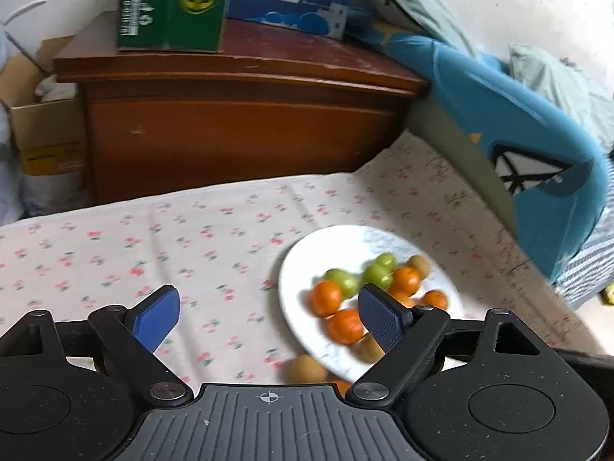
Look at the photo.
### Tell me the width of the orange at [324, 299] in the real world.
To grasp the orange at [324, 299], the gripper must open about 0.029 meters.

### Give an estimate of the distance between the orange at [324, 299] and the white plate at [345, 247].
The distance of the orange at [324, 299] from the white plate at [345, 247] is about 0.099 meters.

